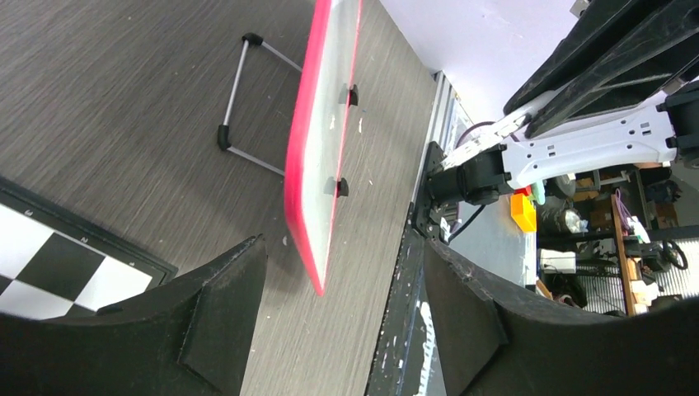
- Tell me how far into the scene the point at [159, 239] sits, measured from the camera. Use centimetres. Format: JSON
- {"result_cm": 30.4}
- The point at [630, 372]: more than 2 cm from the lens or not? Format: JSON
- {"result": true}
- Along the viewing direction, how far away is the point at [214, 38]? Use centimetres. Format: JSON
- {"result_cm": 38.4}
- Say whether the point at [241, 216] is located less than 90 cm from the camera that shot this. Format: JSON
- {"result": true}
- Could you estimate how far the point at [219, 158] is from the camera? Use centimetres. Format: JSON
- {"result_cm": 36.2}
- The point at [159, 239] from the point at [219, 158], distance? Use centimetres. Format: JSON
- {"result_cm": 10.0}
